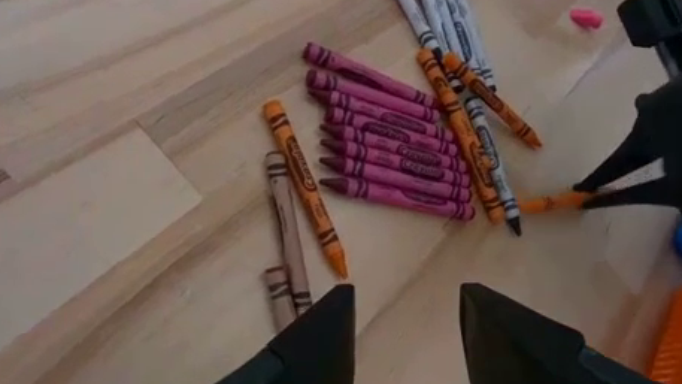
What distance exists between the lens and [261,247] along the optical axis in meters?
0.22

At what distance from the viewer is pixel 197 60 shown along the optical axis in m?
0.24

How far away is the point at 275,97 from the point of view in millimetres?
248

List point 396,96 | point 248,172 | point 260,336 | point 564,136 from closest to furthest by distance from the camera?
1. point 260,336
2. point 248,172
3. point 396,96
4. point 564,136

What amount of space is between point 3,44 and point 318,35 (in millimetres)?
143

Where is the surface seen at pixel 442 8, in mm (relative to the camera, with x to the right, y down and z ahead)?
(66, -118, 315)

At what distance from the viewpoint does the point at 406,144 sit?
0.875ft

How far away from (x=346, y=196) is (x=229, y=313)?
3.23 inches

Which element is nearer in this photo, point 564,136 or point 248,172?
point 248,172

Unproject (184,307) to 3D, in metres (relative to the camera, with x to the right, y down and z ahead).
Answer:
(-0.064, 0.047, 0.199)

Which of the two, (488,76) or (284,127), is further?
(488,76)

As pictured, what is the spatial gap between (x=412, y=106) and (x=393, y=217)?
67 millimetres

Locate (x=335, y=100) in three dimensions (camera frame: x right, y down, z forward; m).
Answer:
(-0.003, -0.047, 0.256)

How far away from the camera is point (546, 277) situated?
0.949ft

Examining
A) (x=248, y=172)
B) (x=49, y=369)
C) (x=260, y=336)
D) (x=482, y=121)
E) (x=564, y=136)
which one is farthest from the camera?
(x=564, y=136)

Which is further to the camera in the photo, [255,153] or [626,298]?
[626,298]

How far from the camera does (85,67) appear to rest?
0.21 m

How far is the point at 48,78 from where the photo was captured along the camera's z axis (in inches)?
8.11

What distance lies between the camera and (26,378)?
0.17 m

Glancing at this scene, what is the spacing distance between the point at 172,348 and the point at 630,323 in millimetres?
288

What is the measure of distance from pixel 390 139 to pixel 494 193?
7.4 centimetres

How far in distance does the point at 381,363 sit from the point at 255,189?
0.10 metres

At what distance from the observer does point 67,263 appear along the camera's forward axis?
187mm
